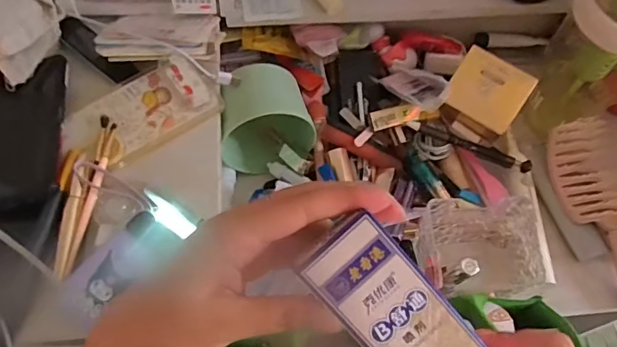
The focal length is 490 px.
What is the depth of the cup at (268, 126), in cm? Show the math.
Edge pixels: (264, 63), (264, 175)
True size ≈ 12.8 cm
Size in the image = 175 - 63 = 112 px
Depth = focal length × true size / size in the image = 490 × 12.8 / 112 = 56.0 cm
